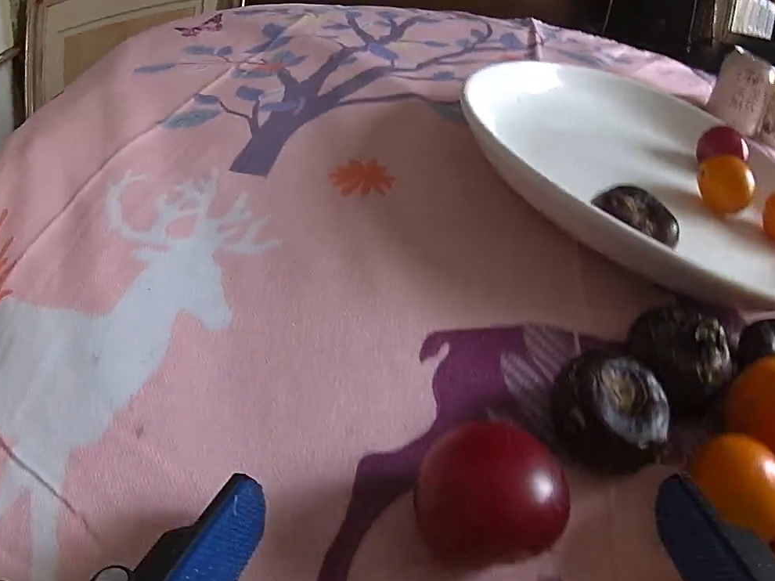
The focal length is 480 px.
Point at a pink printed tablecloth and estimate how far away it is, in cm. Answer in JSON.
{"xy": [153, 341], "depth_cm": 14.7}
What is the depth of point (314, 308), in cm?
17.1
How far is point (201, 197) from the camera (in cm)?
20.2
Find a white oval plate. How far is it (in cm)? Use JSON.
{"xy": [544, 121], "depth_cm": 28.9}
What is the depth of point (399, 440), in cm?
14.4
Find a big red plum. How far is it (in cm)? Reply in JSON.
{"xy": [491, 491], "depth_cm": 10.3}
